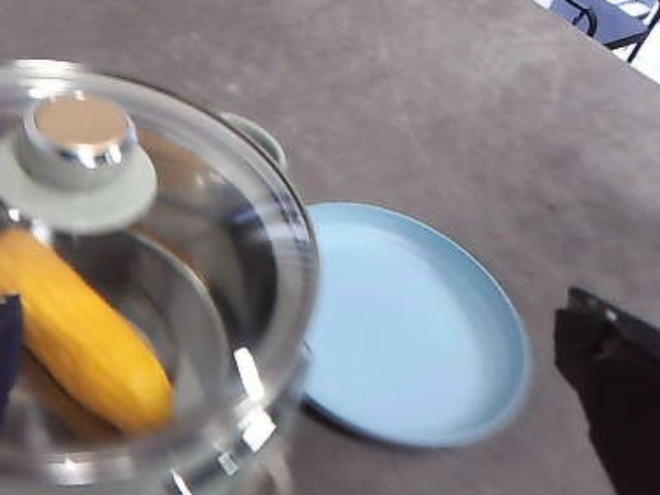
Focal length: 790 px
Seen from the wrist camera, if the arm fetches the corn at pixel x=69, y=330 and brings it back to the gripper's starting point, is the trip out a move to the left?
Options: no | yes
yes
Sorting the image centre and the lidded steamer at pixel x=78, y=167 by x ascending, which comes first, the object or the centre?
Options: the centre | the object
the object
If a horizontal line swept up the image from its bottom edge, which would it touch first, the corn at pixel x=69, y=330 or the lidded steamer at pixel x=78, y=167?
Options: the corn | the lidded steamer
the corn
